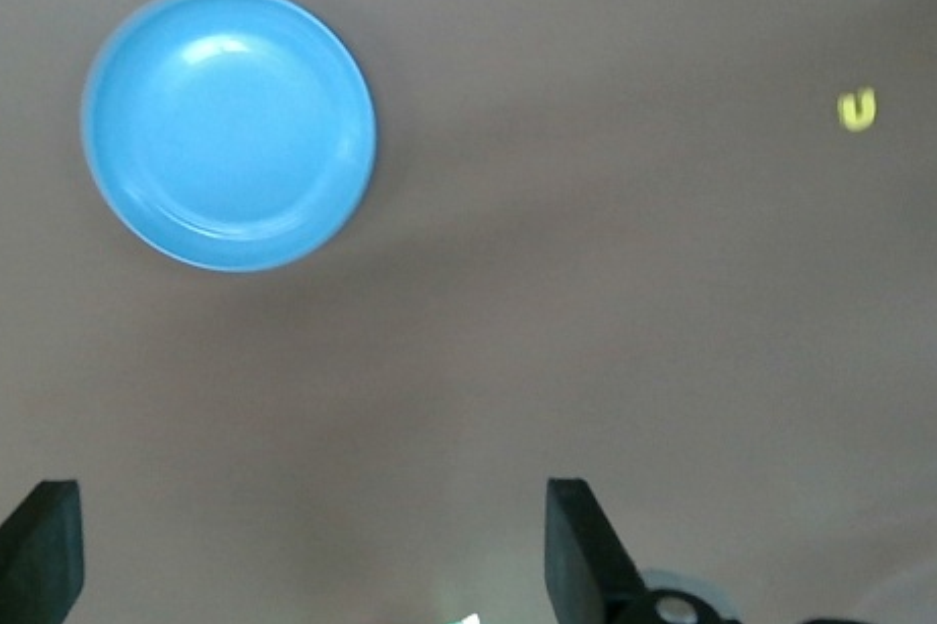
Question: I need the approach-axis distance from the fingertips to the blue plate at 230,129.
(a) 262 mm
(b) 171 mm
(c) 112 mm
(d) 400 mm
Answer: d

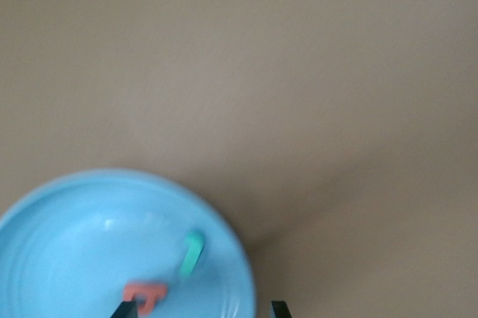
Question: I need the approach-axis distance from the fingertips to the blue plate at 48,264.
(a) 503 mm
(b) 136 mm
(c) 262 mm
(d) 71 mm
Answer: d

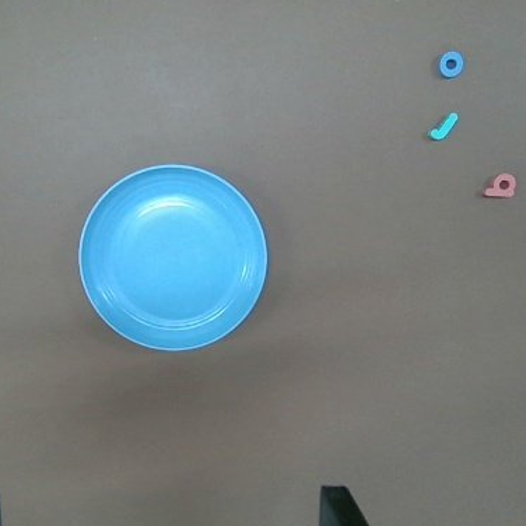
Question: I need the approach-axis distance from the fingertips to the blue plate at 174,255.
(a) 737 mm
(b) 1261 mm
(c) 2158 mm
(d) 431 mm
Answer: d

